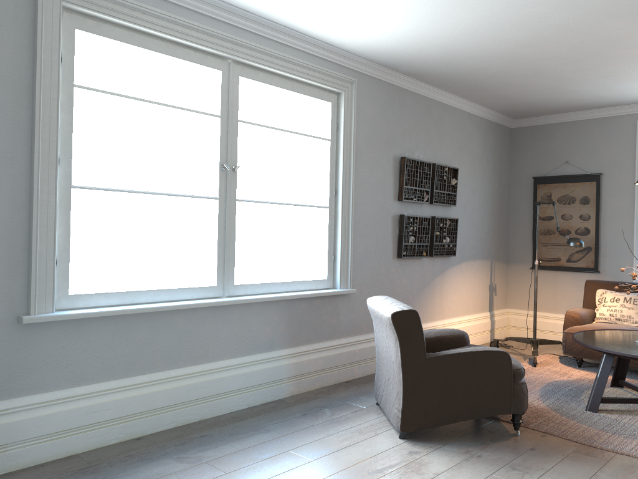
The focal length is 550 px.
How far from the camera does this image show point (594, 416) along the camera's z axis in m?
3.83

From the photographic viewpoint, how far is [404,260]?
534cm

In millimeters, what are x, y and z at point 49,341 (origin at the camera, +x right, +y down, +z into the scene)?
(-1433, 561, 2938)

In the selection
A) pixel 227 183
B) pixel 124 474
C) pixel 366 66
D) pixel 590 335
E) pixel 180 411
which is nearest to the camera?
pixel 124 474

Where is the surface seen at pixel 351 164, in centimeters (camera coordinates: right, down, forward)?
(28, -60, 469)

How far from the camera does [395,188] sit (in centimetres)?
522

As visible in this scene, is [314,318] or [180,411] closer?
[180,411]

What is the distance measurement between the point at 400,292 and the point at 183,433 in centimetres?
260

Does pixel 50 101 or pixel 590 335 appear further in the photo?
pixel 590 335

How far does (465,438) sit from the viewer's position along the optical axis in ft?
11.1

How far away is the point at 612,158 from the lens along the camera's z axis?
6.24m

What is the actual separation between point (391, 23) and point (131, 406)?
3.06 m

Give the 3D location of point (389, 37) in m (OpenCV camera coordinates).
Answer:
(0.53, -1.51, 4.19)

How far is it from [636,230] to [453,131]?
7.45 ft

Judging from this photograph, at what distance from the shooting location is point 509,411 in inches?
133

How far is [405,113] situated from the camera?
5313 millimetres

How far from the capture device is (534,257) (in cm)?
679

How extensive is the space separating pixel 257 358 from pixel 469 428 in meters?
1.52

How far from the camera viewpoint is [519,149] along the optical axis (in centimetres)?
697

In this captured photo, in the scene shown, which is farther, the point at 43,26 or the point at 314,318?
the point at 314,318

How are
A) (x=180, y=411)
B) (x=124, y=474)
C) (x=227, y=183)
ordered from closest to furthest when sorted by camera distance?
(x=124, y=474)
(x=180, y=411)
(x=227, y=183)

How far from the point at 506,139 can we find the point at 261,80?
403 cm

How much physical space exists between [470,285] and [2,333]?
487 cm
